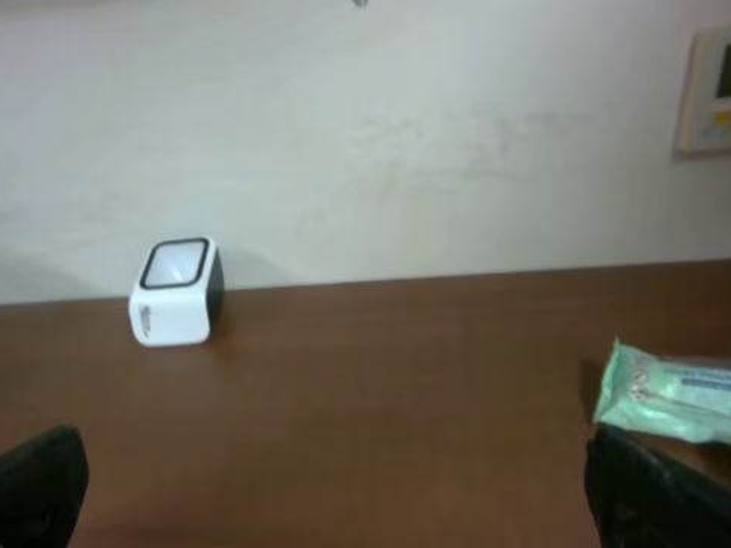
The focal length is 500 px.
Tell me whether the green packet sits left of the fingers.
no

How much reach is still needed along the approach axis to get level with the green packet?
20.9cm forward.

